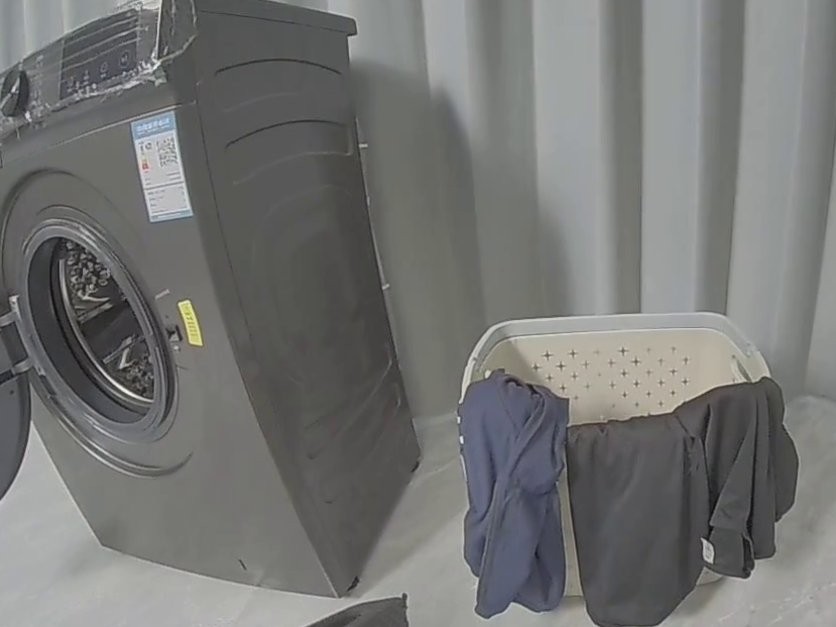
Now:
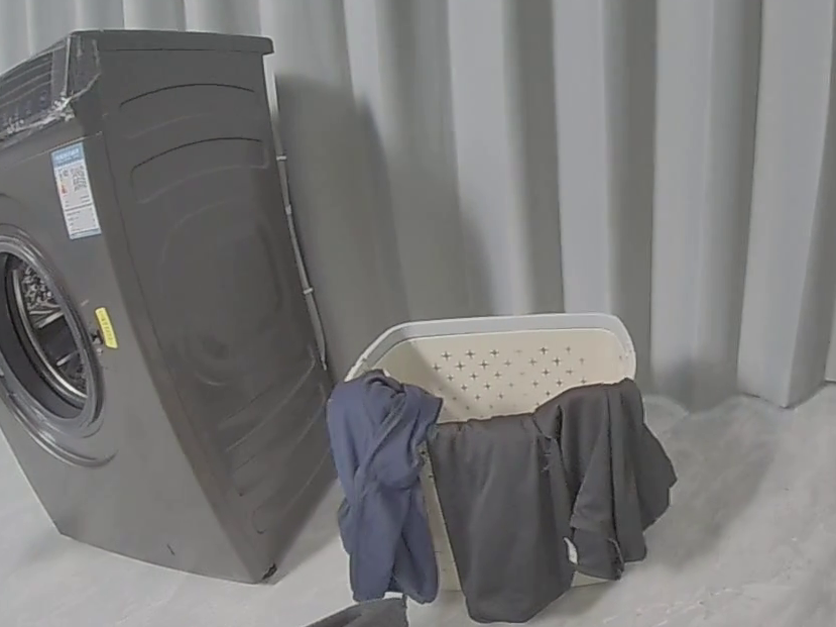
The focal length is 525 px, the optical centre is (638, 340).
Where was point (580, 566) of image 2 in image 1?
[715, 566]
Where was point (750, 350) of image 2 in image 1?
[820, 351]
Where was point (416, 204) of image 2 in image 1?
[499, 200]
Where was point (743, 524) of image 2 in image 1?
[835, 521]
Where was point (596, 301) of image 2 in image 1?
[682, 302]
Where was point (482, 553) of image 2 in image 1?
[616, 558]
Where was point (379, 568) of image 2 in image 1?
[513, 578]
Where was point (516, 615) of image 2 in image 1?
[647, 619]
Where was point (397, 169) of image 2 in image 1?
[482, 163]
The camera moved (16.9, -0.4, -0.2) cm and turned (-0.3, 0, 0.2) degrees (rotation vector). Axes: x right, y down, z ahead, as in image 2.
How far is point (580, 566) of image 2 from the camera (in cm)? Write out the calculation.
Match in image 1: (715, 566)
Lens distortion: too large to triangulate
Depth by eye: about 62.2 cm
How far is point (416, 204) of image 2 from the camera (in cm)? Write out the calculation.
Match in image 1: (499, 200)
Lens distortion: too large to triangulate
Depth by eye: about 97.2 cm
